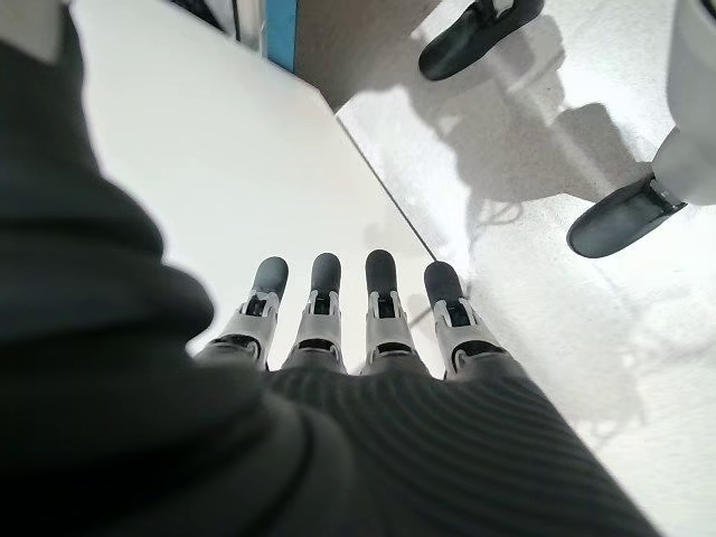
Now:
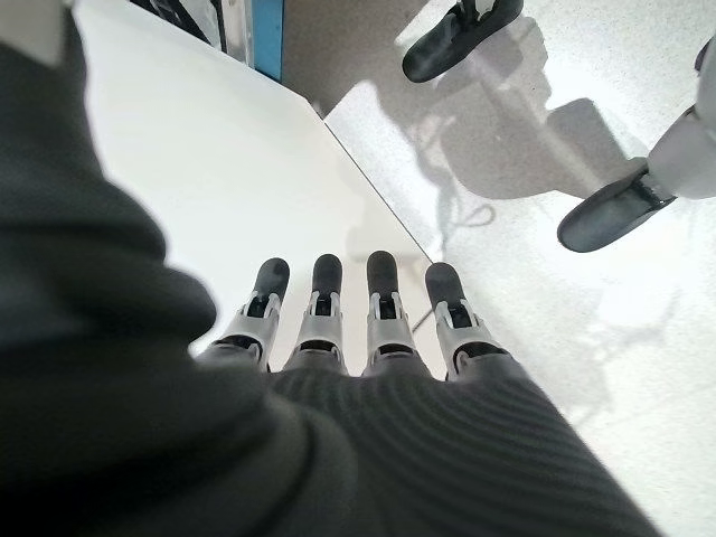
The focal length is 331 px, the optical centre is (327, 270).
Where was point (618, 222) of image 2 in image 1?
[629, 226]
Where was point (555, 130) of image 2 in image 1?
[568, 132]
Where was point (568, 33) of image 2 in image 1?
[587, 32]
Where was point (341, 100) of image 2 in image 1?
[355, 94]
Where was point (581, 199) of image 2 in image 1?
[591, 203]
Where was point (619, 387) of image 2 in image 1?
[623, 397]
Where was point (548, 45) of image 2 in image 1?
[567, 44]
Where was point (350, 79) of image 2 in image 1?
[364, 73]
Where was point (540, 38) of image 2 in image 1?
[559, 37]
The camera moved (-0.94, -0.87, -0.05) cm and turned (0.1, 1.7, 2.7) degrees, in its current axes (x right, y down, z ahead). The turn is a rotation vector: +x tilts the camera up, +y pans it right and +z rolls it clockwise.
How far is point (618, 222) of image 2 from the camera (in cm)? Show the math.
In image 1: (629, 226)
Lens distortion: small
Without the rotation = (629, 226) rotated by (-0.1, -1.7, -2.7) degrees = (609, 214)
Parallax in x = 609 - 618 = -9 px, too small to triangulate
Depth: about 38.8 cm
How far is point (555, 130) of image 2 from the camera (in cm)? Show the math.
In image 1: (568, 132)
Lens distortion: small
Without the rotation = (568, 132) rotated by (-0.1, -1.7, -2.7) degrees = (547, 125)
Parallax in x = 547 - 555 = -8 px, too small to triangulate
Depth: about 44.3 cm
